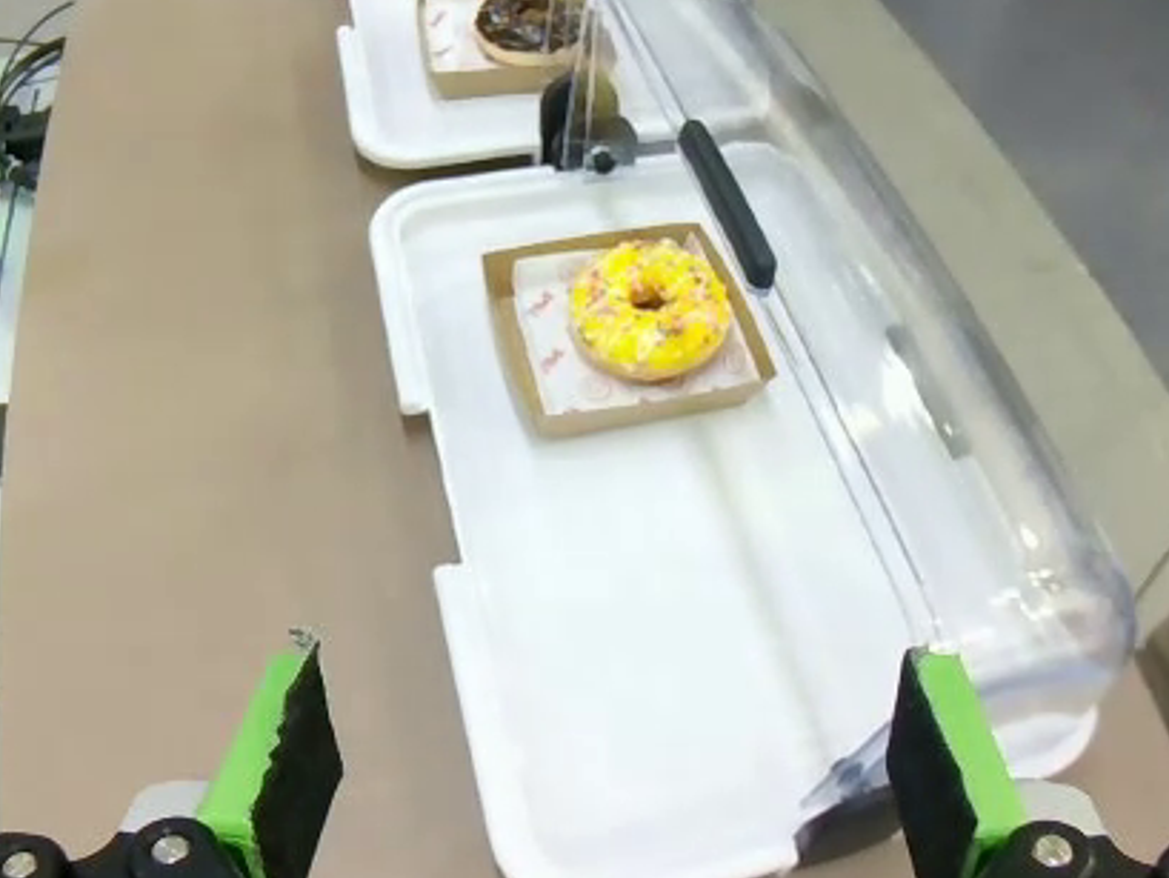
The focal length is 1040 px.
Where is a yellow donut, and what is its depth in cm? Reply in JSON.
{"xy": [650, 310], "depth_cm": 61.0}
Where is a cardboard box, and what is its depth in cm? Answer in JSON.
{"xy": [724, 390], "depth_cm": 57.6}
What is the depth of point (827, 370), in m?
0.375
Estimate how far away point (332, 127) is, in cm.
74.2
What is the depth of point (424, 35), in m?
0.787
